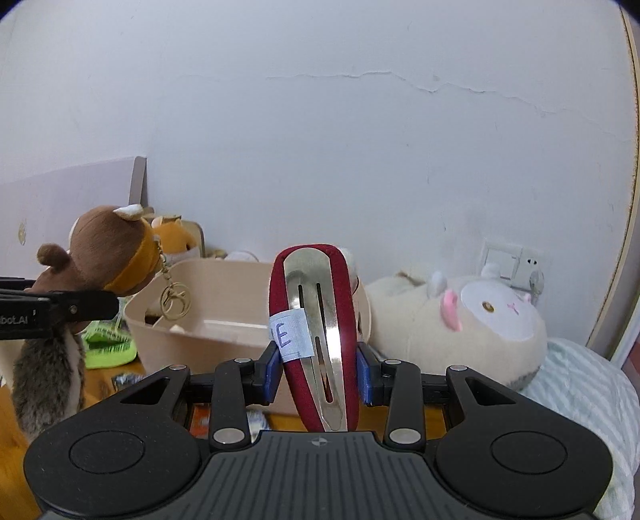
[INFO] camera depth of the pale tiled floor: no pale tiled floor in view
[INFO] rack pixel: not found
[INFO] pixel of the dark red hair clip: (315, 340)
